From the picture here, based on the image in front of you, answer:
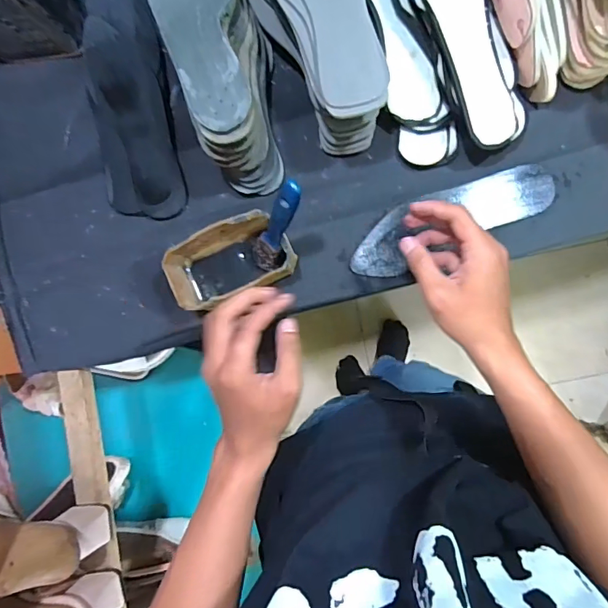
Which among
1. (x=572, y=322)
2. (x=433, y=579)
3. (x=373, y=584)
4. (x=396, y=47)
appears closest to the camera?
(x=433, y=579)

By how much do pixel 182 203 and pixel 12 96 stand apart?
0.24m

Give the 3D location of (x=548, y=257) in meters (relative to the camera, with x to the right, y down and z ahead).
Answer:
(0.763, -0.145, 1.316)

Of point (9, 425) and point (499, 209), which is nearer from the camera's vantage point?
point (499, 209)

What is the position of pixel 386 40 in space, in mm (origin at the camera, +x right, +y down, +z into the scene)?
(92, -290, 478)

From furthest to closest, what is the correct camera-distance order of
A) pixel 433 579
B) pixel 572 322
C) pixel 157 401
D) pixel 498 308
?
pixel 572 322
pixel 157 401
pixel 498 308
pixel 433 579

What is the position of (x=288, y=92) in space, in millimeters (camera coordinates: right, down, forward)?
(-18, -261, 548)

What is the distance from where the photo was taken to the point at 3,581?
46.0 cm

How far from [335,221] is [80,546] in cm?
46.3

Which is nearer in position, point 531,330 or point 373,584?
point 373,584

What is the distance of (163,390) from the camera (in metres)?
0.83

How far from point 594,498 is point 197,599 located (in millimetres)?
325

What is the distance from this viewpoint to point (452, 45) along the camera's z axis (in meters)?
0.43

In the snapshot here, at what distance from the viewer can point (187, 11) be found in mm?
441

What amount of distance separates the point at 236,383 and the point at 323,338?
1023mm

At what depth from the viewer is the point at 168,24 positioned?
442mm

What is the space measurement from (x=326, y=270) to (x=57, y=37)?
39.2cm

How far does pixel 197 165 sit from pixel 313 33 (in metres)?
0.20

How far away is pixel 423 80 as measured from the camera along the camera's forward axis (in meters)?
0.48

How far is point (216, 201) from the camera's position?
21.20 inches

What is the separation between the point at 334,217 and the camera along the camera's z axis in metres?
0.52

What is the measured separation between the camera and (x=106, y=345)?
1.783 ft

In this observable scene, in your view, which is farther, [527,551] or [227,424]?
[227,424]
